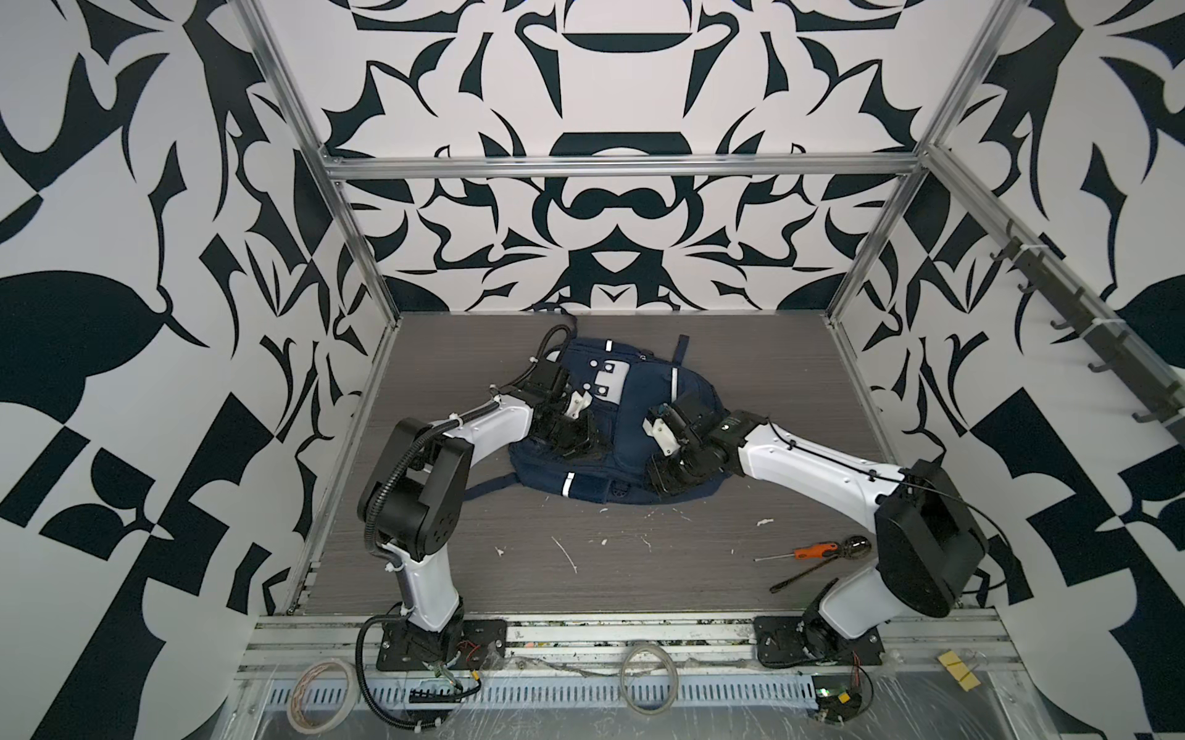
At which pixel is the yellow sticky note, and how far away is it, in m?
(958, 670), 0.721 m
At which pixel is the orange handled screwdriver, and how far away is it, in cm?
(805, 553), 83.6 cm
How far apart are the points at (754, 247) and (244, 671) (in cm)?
129.3
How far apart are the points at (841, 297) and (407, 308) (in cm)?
116.0
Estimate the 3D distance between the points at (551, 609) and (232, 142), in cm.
91.4
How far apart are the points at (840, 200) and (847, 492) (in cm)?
78.8
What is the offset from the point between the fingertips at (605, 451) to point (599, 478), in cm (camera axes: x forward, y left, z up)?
-1.3, 1.2, -5.0
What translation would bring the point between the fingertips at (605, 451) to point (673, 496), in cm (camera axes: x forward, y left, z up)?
-3.9, -12.6, -7.7
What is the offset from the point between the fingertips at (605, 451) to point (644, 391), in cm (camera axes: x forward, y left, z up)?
6.6, -8.2, 11.4
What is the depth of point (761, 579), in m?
0.826
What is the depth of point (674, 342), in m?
1.193
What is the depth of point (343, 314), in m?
1.070
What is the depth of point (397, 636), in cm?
75.6
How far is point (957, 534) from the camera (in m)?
0.465
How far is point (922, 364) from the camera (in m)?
0.963
